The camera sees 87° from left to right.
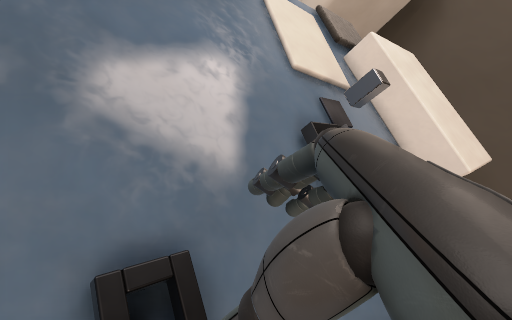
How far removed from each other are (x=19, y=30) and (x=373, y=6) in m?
1.594

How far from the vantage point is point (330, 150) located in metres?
0.120

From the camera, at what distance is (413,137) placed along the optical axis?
0.857 meters

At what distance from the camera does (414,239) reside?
0.212 feet

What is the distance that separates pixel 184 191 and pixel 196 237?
6.2 cm

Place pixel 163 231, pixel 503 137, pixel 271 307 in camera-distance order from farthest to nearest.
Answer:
1. pixel 503 137
2. pixel 163 231
3. pixel 271 307

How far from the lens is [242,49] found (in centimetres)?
62.2

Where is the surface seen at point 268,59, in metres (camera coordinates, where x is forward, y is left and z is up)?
(0.671, -0.031, 0.249)

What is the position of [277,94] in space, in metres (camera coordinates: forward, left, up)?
(0.613, -0.049, 0.148)

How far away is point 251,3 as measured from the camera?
0.782m

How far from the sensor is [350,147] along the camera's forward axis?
0.363 feet

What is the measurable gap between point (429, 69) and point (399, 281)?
1814mm

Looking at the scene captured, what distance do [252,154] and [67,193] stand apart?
26.9 cm

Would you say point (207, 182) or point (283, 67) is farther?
point (283, 67)

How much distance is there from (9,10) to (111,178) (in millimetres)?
255

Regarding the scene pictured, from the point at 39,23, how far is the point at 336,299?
466 millimetres

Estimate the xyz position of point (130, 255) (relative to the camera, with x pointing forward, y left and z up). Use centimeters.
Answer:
(28.1, 13.0, -9.9)

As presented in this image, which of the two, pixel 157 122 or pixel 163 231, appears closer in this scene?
pixel 163 231

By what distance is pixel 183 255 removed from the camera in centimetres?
28.4

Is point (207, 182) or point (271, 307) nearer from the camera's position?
point (271, 307)

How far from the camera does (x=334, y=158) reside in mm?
114

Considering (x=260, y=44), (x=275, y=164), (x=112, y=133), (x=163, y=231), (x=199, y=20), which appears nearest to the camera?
(x=275, y=164)

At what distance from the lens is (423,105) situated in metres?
0.831
